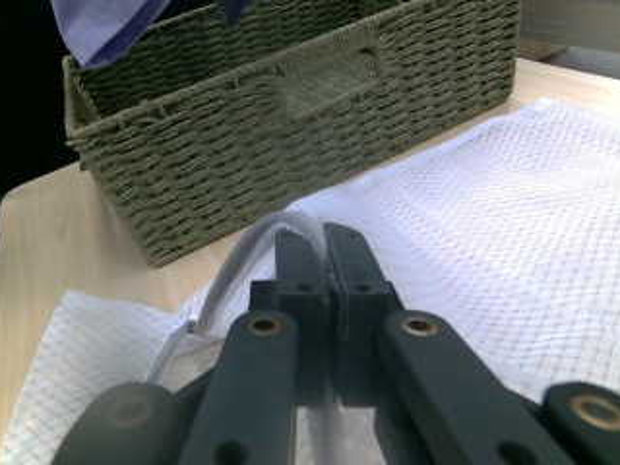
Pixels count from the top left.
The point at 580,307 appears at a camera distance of 9 inches.
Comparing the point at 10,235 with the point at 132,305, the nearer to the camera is the point at 132,305.
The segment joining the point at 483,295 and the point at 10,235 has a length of 17 inches.
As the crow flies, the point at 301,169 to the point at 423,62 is 5 inches.
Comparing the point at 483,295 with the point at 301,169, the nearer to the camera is the point at 483,295.
